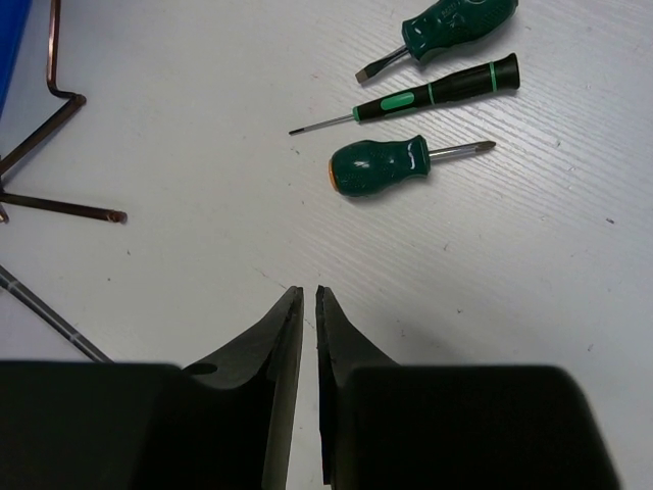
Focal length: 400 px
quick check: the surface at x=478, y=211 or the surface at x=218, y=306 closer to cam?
the surface at x=478, y=211

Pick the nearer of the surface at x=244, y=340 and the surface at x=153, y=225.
the surface at x=244, y=340

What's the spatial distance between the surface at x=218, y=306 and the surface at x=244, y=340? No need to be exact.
24 cm

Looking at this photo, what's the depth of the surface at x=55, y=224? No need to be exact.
37 cm

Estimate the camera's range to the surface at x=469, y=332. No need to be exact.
25 cm

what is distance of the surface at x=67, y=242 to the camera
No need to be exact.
37 cm

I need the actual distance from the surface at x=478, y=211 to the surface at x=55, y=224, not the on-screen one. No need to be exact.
37 cm

